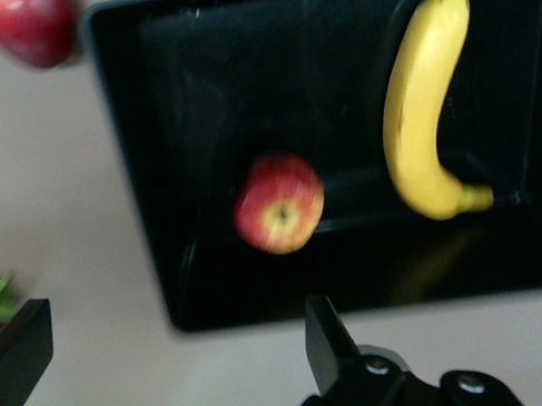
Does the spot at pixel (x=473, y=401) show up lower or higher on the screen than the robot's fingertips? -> Lower.
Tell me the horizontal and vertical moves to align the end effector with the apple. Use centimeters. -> 6.3 right; 0.4 up
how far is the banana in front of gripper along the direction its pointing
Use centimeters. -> 15.5
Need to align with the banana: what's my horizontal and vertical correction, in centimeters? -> 16.5 right; 7.6 up
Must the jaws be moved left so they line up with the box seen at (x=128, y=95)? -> Yes.
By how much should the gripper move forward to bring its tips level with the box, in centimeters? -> 13.0
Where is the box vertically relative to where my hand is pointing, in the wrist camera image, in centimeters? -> 8.4 up
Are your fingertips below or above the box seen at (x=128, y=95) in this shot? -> Below.
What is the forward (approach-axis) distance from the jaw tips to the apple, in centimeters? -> 15.4
